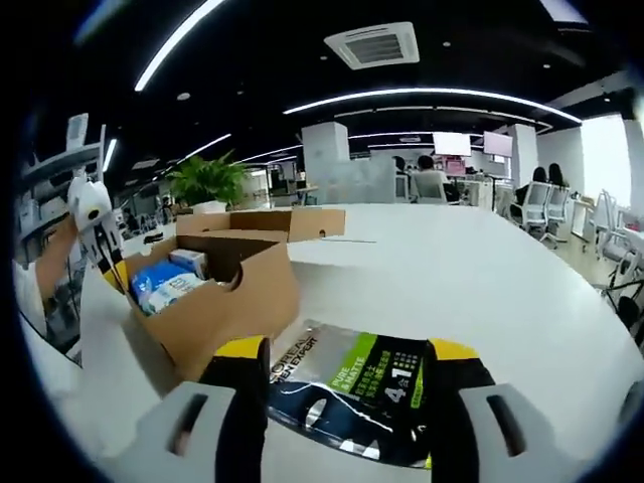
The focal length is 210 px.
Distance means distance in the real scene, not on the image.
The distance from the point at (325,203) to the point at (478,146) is 488.0 cm.
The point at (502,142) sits 220.0 cm from the camera.
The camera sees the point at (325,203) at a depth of 122.8 cm.
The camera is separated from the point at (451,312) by 21.0 cm.
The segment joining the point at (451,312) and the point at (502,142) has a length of 346.3 cm.
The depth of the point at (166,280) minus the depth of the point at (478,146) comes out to -371.8 cm.
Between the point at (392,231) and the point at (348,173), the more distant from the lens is the point at (348,173).
